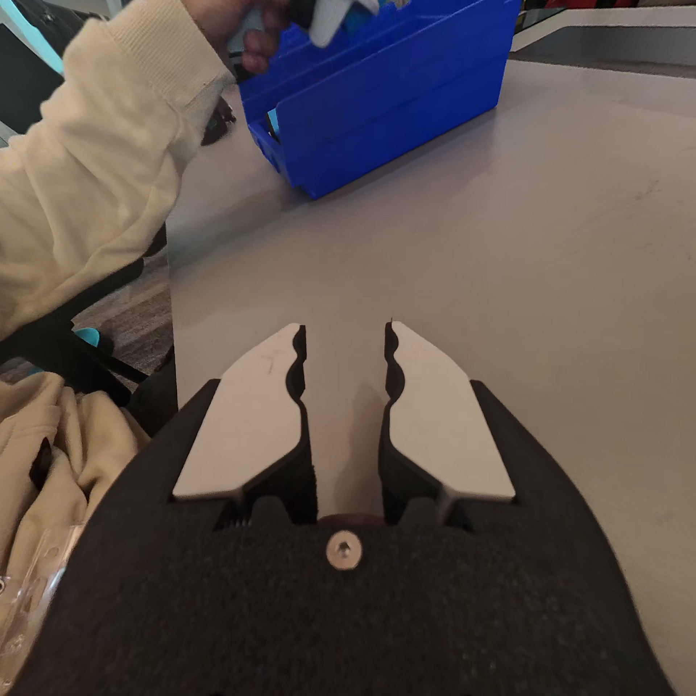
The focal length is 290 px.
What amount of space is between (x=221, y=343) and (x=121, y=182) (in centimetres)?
18.7

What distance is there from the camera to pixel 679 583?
113mm

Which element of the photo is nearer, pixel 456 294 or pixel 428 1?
pixel 456 294

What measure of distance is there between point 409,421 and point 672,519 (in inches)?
5.49

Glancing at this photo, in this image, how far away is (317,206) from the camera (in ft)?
1.156

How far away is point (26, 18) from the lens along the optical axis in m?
1.260

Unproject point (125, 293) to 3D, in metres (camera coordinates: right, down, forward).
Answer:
(-1.316, -0.325, 1.730)

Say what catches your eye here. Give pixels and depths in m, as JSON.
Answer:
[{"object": "grey table", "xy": [489, 301], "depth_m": 0.210}]

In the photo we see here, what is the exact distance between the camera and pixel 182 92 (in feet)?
0.855

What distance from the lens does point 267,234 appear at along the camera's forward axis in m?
0.347

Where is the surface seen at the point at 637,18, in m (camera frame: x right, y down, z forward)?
(0.403, -0.458, 0.406)

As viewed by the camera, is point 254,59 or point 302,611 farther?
point 254,59

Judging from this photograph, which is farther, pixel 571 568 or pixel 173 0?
pixel 173 0

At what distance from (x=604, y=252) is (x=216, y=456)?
0.271 meters

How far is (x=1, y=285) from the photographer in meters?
0.283

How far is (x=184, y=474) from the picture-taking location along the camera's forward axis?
0.065 meters

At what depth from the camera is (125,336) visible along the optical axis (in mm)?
1480

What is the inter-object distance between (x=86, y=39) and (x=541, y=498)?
0.409 m
